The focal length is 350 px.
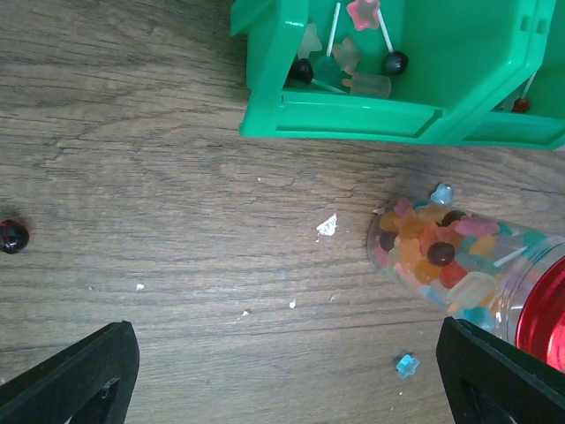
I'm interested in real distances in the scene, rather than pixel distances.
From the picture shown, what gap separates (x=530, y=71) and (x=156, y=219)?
203 millimetres

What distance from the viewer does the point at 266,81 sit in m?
0.138

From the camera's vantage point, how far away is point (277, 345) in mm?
243

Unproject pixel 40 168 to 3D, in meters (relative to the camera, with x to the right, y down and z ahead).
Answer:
(-0.118, -0.022, 0.164)

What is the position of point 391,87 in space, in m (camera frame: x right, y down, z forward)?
(0.067, -0.081, 0.219)

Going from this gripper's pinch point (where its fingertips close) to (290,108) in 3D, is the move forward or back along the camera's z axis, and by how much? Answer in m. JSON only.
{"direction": "forward", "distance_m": 0.066}

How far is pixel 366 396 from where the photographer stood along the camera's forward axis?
0.292 metres

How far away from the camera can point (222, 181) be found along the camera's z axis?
0.656ft

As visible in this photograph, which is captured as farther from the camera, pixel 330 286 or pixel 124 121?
pixel 330 286

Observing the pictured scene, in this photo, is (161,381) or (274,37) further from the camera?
(161,381)

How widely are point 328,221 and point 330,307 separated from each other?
0.218 feet

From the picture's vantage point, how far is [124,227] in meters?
0.185

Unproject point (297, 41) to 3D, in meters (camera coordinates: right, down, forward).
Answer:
(0.004, -0.062, 0.123)

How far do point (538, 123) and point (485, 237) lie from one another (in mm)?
101

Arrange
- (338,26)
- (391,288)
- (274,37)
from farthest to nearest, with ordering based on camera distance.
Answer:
(391,288), (338,26), (274,37)

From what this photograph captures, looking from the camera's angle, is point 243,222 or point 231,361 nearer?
point 243,222

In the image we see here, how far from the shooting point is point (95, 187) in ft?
0.575

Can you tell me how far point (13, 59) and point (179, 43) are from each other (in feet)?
0.237

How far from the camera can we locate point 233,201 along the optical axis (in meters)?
0.205

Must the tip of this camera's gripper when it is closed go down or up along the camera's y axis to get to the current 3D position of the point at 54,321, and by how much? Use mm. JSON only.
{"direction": "down", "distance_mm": 22}

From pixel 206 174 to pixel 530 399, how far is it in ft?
0.559

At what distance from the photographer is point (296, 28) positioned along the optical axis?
4.64 inches

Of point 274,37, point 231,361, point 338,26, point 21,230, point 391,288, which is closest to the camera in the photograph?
point 274,37

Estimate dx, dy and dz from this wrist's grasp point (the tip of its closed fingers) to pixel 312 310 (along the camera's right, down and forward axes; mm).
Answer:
(18, 33, 152)

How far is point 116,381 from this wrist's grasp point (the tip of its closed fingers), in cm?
4.4

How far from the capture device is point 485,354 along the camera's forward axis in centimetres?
7.2

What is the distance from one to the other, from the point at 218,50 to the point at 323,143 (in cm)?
8.1
